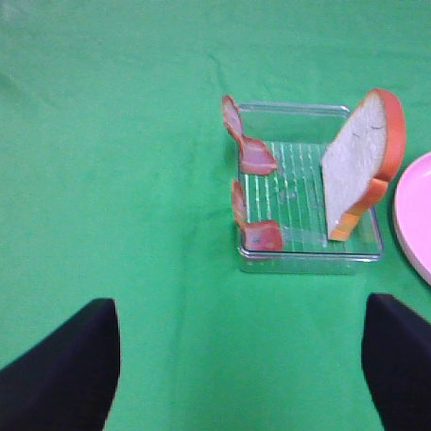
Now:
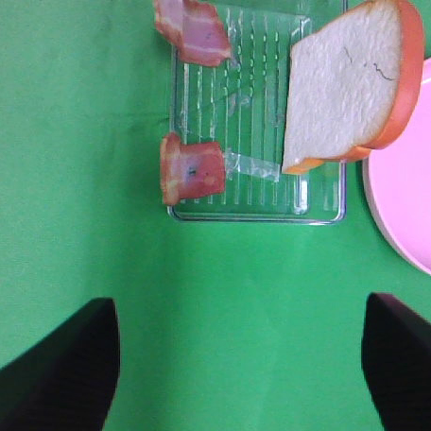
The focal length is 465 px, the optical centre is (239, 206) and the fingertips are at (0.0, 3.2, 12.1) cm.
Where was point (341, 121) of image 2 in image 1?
[359, 172]
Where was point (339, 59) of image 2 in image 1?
[351, 141]
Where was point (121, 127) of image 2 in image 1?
[201, 214]
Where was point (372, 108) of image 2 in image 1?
[376, 149]
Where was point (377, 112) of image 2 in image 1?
[379, 149]
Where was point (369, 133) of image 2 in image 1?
[377, 164]
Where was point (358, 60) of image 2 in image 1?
[362, 133]
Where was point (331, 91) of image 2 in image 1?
[350, 162]
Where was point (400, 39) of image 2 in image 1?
[382, 104]
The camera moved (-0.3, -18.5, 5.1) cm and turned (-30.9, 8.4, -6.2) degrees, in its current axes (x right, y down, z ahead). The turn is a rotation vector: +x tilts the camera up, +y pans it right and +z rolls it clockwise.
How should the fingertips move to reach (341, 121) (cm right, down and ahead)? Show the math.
Match in image 1: (359, 172)
Lens distortion: small
Corrected for the turn = (359, 172) rotated by (30.9, -8.4, 6.2) degrees = (323, -101)
Disparity in y = -101 − 121 = -222 px
Pixels from centre = -101 − 206 = -307 px
Depth = (focal length × move down − pixels from centre × move ahead) / disparity = (465 × (-18.5) − (-307) × 5.1) / (-222) = (-8602.5 − (-1565.7)) / (-222) = -7036.8 / (-222) = 31.7 cm
Right of the camera = (x − centre x) × depth / focal length = (341 − 239) × 31.7 / 465 = 7.0 cm
Down from the camera = (y − centre y) × depth / focal length = (121 − 206) × 31.7 / 465 = -5.8 cm
From the fingertips = (right, down, depth) − fingertips = (7.0, -5.8, 31.7) − (0.0, 3.2, 12.1) = (7.0, -9.0, 19.6) cm
If I closed now, would that point be between the fingertips? no
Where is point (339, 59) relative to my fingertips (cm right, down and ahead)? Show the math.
Match in image 1: (351, 141)
Lens distortion: small
Corrected for the turn = (351, 141) rotated by (30.9, -8.4, 6.2) degrees = (322, -148)
Disparity in y = -148 − 59 = -207 px
Pixels from centre = -148 − 206 = -354 px
Depth = (focal length × move down − pixels from centre × move ahead) / disparity = (465 × (-18.5) − (-354) × 5.1) / (-207) = (-8602.5 − (-1805.4)) / (-207) = -6797.1 / (-207) = 32.8 cm
Right of the camera = (x − centre x) × depth / focal length = (339 − 239) × 32.8 / 465 = 7.1 cm
Down from the camera = (y − centre y) × depth / focal length = (59 − 206) × 32.8 / 465 = -10.4 cm
From the fingertips = (right, down, depth) − fingertips = (7.1, -10.4, 32.8) − (0.0, 3.2, 12.1) = (7.1, -13.6, 20.7) cm
If I closed now, would that point be between the fingertips? no
